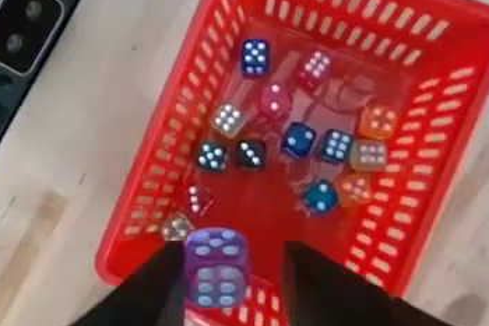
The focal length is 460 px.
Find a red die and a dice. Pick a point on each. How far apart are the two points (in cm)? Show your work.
Red die: pixel (313, 72), depth ≈ 21.4 cm
Dice: pixel (257, 52), depth ≈ 21.9 cm
Gap in the image plane ≈ 2.8 cm
Depth gap = 21.9 - 21.4 = 0.5 cm
Straight-line distance = √(gap in the image plane² + depth gap²) = √(2.8² + 0.5²) = 2.8 cm
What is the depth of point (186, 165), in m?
0.230
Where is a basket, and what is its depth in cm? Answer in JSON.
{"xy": [415, 39], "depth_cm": 19.7}
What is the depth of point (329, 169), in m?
0.223
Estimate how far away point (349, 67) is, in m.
0.224
